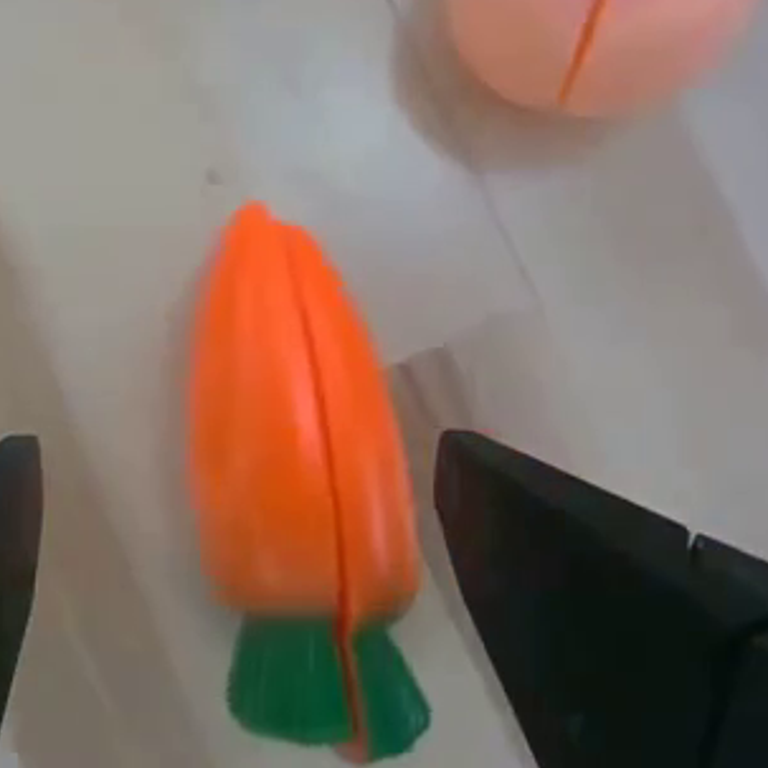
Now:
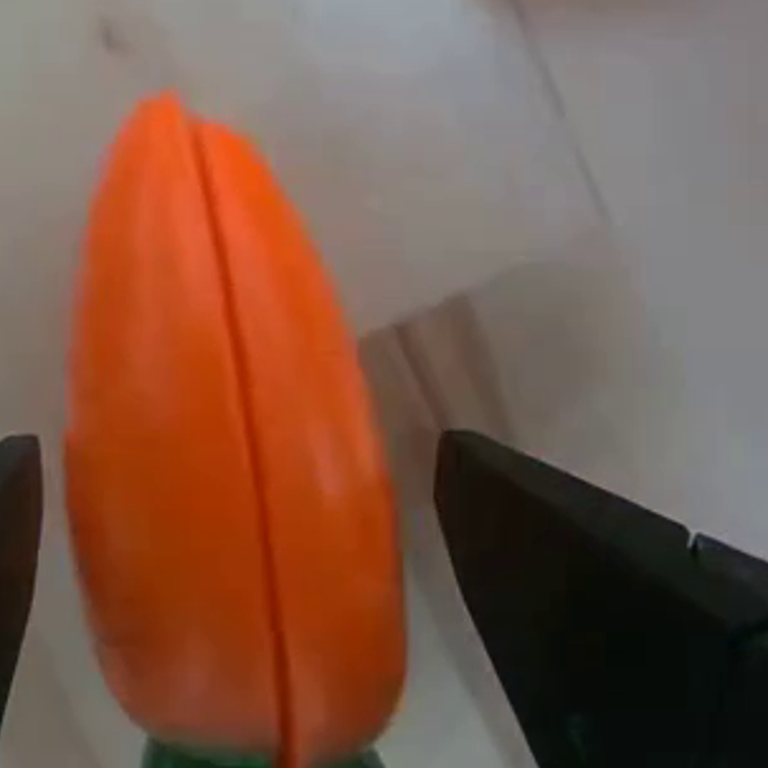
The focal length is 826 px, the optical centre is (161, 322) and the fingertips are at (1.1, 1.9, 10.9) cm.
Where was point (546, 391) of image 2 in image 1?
[503, 411]
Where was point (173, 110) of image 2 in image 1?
[264, 216]
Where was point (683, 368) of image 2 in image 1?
[595, 399]
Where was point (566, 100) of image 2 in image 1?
[505, 224]
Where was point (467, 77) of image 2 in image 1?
[441, 207]
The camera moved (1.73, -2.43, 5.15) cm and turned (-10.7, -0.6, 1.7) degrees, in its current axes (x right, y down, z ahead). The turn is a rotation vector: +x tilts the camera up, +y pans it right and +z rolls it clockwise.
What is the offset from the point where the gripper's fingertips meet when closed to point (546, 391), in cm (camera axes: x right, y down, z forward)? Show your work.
Same point in image 1: (503, 411)
Lens distortion: small
Without the rotation = (503, 411) rotated by (10.7, 0.6, -1.7) degrees = (513, 246)
Parallax in y = 246 − 391 = -145 px
Pixels from centre = 246 − 322 = -76 px
Depth = (focal length × move down − pixels from centre × move ahead) / parallax = (826 × (-2.43) − (-76) × 5.15) / (-145) = (-2007.18 − (-391.4)) / (-145) = -1615.78 / (-145) = 11.1 cm
Right of the camera = (x − centre x) × depth / focal length = (546 − 161) × 11.1 / 826 = 5.2 cm
Down from the camera = (y − centre y) × depth / focal length = (391 − 322) × 11.1 / 826 = 0.9 cm
Offset = (right, down, depth) − fingertips = (5.2, 0.9, 11.1) − (1.1, 1.9, 10.9) = (4.1, -1.0, 0.2) cm
Between the fingers? maybe
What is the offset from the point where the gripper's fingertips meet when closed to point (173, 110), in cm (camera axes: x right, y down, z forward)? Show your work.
Same point in image 1: (264, 216)
Lens distortion: small
Without the rotation = (264, 216) rotated by (10.7, 0.6, -1.7) degrees = (272, 50)
Parallax in x = 272 − 173 = 99 px
Pixels from centre = 272 − 161 = 111 px
Depth = (focal length × move right − pixels from centre × move ahead) / parallax = (826 × 1.73 − 111 × 5.15) / 99 = (1428.98 − 571.65) / 99 = 857.33 / 99 = 8.7 cm
Right of the camera = (x − centre x) × depth / focal length = (173 − 161) × 8.7 / 826 = 0.1 cm
Down from the camera = (y − centre y) × depth / focal length = (110 − 322) × 8.7 / 826 = -2.2 cm
Offset = (right, down, depth) − fingertips = (0.1, -2.2, 8.7) − (1.1, 1.9, 10.9) = (-1.0, -4.1, -2.2) cm
Between the fingers? no
